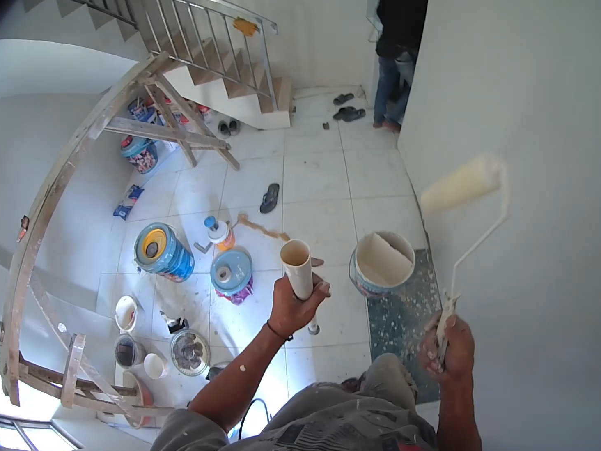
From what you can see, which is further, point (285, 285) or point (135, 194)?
point (135, 194)

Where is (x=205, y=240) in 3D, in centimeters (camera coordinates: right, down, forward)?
(-71.6, 10.4, 180.1)

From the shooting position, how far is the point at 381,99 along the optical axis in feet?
6.551

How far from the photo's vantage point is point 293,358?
4.428 ft

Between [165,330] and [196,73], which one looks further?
[196,73]

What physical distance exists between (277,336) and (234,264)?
128.9 cm

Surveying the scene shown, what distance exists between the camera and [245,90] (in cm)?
191.7

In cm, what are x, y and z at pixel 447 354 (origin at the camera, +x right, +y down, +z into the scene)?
(22.0, 19.7, 30.1)

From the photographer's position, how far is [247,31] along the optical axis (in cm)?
143.4

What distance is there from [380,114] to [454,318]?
220.0cm

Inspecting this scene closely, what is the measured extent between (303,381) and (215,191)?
1.570 metres

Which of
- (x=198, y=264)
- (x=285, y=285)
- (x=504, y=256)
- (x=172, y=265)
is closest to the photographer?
(x=285, y=285)

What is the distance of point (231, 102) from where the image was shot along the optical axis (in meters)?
2.092

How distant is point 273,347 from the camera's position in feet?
1.308

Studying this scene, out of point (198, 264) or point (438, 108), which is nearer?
point (438, 108)

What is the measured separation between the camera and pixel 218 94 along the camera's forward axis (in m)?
2.034

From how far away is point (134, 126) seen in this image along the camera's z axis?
1110mm

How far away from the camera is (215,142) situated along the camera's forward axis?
1654 millimetres

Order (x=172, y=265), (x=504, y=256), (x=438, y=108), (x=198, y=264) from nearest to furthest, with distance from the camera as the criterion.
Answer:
(x=504, y=256) → (x=438, y=108) → (x=172, y=265) → (x=198, y=264)

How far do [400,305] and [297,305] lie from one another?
49.52 inches

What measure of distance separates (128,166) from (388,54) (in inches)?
104.69

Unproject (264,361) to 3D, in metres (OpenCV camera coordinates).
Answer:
(-0.068, 0.236, 0.393)

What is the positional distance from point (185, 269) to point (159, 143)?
5.772ft
